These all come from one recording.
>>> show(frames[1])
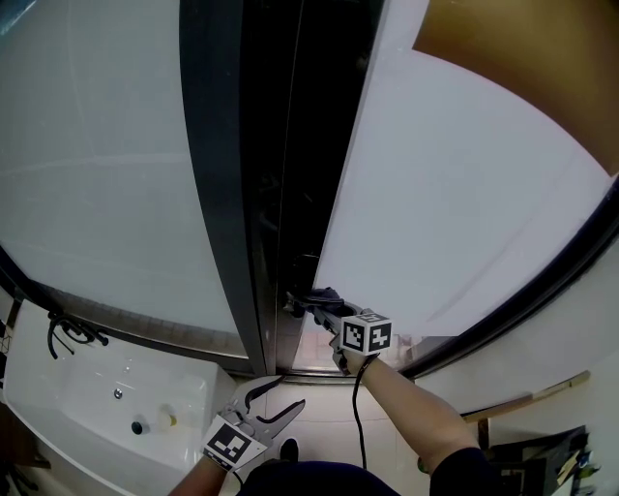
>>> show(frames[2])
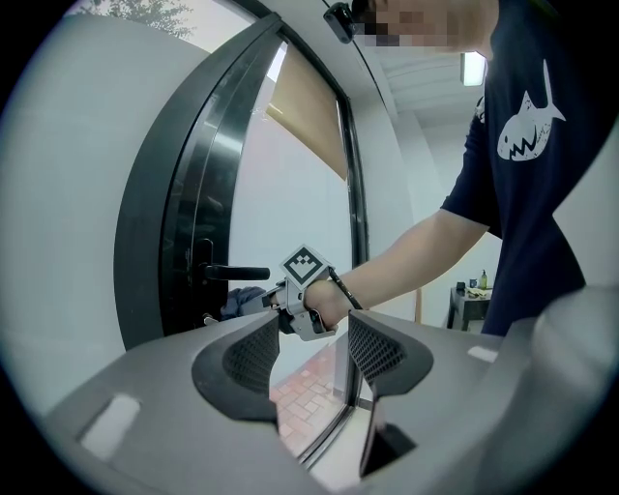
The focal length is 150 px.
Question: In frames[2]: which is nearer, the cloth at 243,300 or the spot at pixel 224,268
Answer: The spot at pixel 224,268

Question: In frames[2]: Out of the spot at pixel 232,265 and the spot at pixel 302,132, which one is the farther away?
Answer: The spot at pixel 302,132

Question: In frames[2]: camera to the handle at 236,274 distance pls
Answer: Around 23.3 centimeters

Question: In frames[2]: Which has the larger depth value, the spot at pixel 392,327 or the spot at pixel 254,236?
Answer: The spot at pixel 254,236

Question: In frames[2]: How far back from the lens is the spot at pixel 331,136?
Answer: Around 67.0 centimeters

